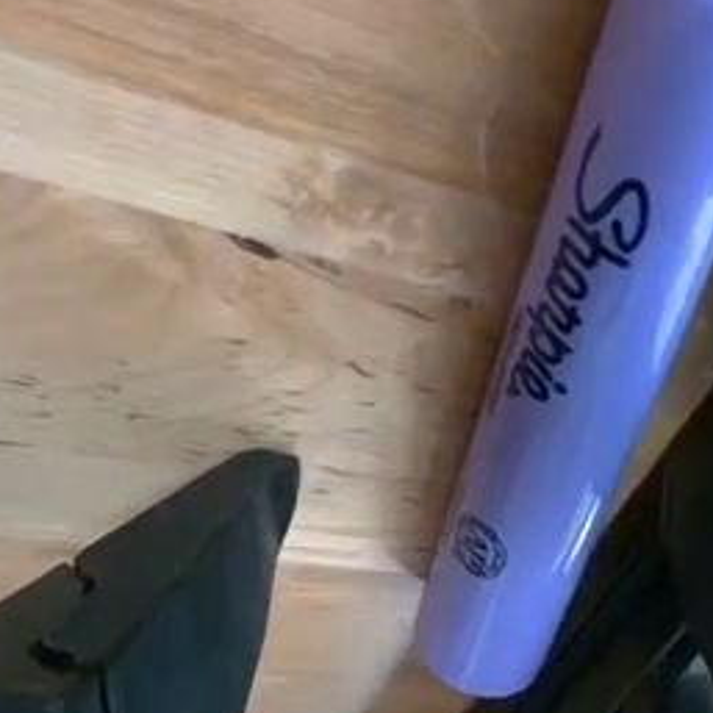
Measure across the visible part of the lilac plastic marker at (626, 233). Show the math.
Physical size ≈ 1.7 cm
Edges: (548, 201), (712, 270)
Size in the image = sqrt((712 - 548)^2 + (270 - 201)^2) = 178 px
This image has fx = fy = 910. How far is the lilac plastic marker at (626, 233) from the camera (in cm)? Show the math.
Depth = focal length * physical size / size in the image = 910 * 1.7 / 178 = 8.7 cm
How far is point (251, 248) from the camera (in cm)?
8.8
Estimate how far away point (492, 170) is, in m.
0.091
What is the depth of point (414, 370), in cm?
10.2
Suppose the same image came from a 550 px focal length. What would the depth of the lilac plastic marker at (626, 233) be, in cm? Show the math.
Depth = focal length * physical size / size in the image = 550 * 1.7 / 178 = 5.3 cm
